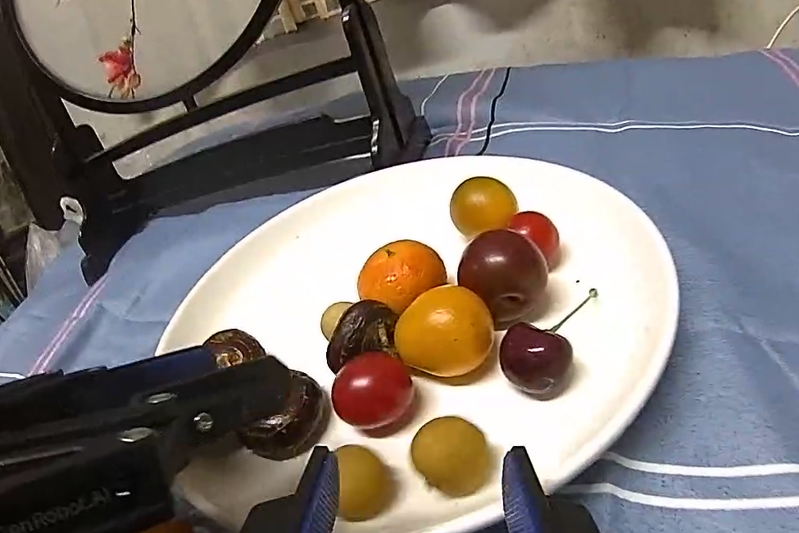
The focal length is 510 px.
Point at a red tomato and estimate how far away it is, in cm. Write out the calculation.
Pixel: (370, 390)
Opposite edges: (337, 373), (408, 409)
Apparent span = √((408 − 337)² + (409 − 373)²) = 80 px
True span ≈ 3.1 cm
Depth = focal length × true span ÷ apparent span = 510 × 3.1 ÷ 80 = 19.8 cm
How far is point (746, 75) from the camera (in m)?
0.381
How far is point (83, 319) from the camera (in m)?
0.348
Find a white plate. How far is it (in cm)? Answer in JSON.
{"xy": [275, 283], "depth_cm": 30.2}
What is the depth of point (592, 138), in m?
0.358
